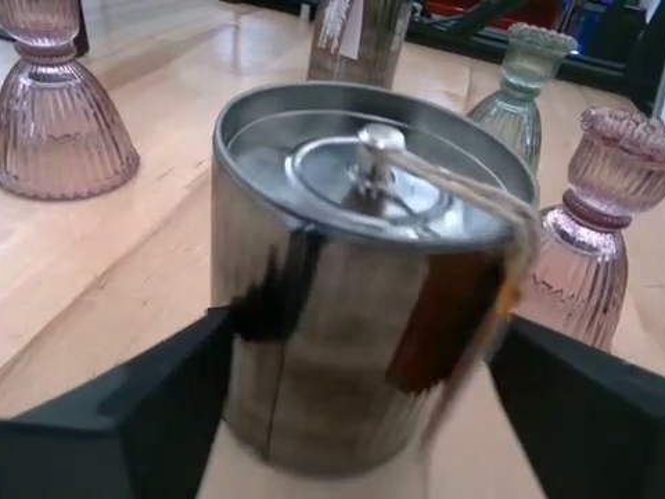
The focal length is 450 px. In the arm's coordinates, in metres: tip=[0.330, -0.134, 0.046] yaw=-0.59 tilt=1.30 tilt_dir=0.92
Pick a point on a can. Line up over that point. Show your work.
Can: at (356, 277)
Where the gripper would land: (363, 332)
Gap right in the image ≈ -0.009 m
Gap up in the image ≈ -0.012 m (measured in the arm's xy plane; from this camera angle, the point appears above the landing spot)
Image right, in the arm's axes = (cos(yaw), sin(yaw)) = (cos(-0.59), sin(-0.59)) = (0.831, -0.556)
Image up, in the arm's axes = (-sin(yaw), cos(yaw)) = (0.556, 0.831)
Move = gap right * image right + gap up * image up = -0.009 * (0.831, -0.556) + (-0.012) * (0.556, 0.831) = (-0.014, -0.005) m
New position = tip + move = (0.330, -0.134) + (-0.014, -0.005) = (0.316, -0.139) m
Length of the move = sqrt((-0.014)^2 + (-0.005)^2) = 0.015 m
Already lined up (within 0.02 m)? 0.015 < 0.02, so yes
